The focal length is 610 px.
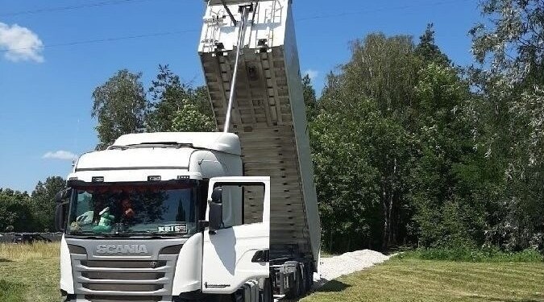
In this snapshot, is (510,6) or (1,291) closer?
(510,6)

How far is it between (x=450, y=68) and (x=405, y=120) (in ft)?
16.9

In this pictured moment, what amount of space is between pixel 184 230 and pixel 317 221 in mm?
7825

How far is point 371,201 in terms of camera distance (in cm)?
3728

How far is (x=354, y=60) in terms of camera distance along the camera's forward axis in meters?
48.9

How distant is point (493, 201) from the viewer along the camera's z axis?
3300 centimetres

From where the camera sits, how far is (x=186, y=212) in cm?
853

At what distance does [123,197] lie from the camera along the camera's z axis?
8.61 m

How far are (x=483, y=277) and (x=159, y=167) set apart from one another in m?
15.5

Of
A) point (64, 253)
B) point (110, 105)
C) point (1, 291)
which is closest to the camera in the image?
point (64, 253)

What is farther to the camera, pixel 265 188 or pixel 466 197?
pixel 466 197

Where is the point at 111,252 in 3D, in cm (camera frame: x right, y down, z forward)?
(-221, 140, 834)

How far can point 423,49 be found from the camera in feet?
189

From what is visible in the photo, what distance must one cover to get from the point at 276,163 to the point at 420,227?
974 inches

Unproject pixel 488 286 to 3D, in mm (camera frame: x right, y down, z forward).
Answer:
(6551, 4092, 18297)

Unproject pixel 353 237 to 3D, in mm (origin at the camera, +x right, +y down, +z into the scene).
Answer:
(5205, 5515, 38719)

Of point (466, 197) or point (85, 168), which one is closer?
point (85, 168)

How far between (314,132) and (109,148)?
29967mm

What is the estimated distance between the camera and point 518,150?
37.9 feet

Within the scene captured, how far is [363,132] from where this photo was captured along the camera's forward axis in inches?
1607

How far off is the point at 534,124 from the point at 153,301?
7081 mm

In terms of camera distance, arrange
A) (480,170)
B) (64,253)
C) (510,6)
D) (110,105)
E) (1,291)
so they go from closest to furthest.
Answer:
(64,253), (510,6), (1,291), (480,170), (110,105)

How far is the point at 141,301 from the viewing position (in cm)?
831
